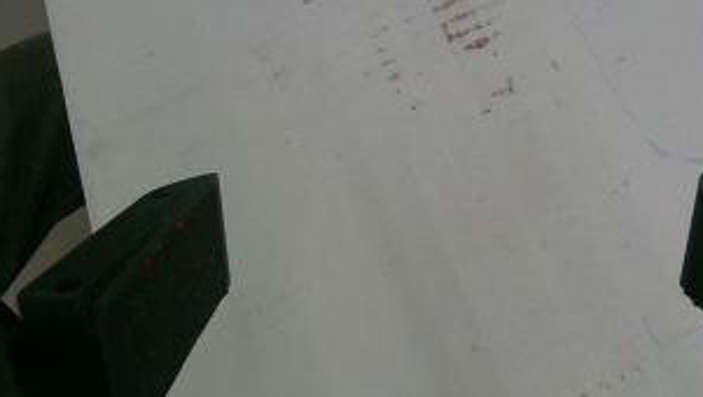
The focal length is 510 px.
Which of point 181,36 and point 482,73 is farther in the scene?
point 181,36

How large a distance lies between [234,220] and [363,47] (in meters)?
0.12

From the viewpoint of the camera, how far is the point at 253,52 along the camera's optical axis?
1.005 ft

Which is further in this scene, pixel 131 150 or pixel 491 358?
pixel 131 150

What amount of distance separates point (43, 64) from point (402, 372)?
0.43 metres

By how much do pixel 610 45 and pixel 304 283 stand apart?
224 mm

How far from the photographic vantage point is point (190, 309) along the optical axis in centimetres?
8.4

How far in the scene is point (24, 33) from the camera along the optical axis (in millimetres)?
1150

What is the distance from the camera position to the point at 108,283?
0.07 metres

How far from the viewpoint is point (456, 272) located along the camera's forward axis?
261 mm

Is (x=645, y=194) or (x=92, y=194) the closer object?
(x=645, y=194)

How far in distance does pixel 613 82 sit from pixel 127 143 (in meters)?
0.28

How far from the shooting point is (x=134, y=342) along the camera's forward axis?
2.71 inches

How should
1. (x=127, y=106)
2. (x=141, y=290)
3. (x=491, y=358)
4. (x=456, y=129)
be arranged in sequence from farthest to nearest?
(x=127, y=106), (x=456, y=129), (x=491, y=358), (x=141, y=290)

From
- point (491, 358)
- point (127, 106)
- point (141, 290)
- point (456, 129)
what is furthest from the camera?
point (127, 106)

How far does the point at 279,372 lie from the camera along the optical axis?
259 millimetres

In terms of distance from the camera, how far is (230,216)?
0.28 m

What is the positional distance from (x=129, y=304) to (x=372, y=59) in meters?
0.25

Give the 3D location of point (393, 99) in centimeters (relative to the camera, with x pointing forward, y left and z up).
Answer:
(28.9, -2.5, 5.7)

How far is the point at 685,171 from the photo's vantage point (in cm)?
26.0

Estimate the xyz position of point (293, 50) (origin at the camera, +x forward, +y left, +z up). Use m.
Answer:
(0.304, 0.034, 0.089)

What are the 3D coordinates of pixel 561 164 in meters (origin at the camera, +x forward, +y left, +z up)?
(0.269, -0.116, 0.019)

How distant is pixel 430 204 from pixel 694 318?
5.72 inches
